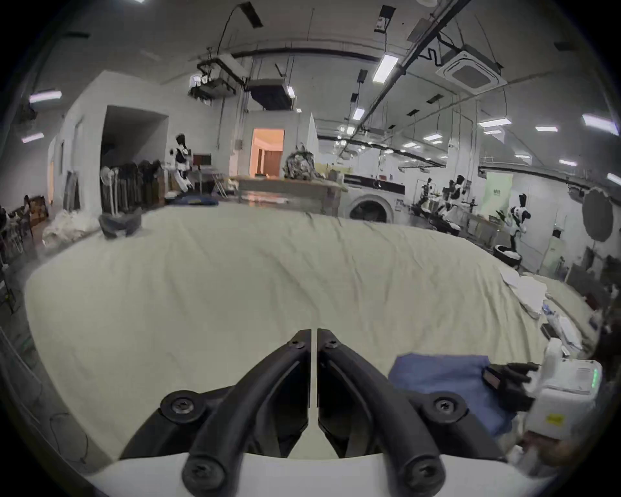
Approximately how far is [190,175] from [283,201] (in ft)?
15.520

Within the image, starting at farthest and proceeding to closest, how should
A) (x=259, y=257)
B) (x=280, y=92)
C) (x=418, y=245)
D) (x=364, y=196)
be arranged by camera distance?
(x=280, y=92) → (x=364, y=196) → (x=418, y=245) → (x=259, y=257)

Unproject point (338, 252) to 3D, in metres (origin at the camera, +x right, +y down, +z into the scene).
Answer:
(0.084, 0.010, 0.549)

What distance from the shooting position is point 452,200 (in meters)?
3.506

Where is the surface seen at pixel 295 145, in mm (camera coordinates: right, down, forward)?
(-515, -3587, 5731)

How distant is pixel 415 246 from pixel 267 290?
2.141ft

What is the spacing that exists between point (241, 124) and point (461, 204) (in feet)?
23.274

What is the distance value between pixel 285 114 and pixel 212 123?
251.9 cm

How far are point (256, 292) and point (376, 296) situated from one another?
0.243 m

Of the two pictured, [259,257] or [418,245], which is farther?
[418,245]

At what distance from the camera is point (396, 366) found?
0.214m

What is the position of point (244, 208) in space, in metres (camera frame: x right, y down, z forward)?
(-0.358, -0.217, 0.941)

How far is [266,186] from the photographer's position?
1.371m

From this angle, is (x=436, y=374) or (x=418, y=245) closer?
(x=436, y=374)

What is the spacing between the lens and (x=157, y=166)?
291.2 cm

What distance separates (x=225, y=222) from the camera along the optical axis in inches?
26.51

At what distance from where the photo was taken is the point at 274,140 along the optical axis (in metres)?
5.800

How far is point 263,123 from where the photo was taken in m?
5.457

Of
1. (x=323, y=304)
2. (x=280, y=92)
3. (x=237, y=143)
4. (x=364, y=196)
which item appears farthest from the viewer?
(x=237, y=143)

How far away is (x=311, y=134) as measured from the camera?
6.236 m

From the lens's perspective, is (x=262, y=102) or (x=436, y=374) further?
(x=262, y=102)

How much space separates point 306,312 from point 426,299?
0.948 feet

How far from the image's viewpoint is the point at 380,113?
21.160 ft
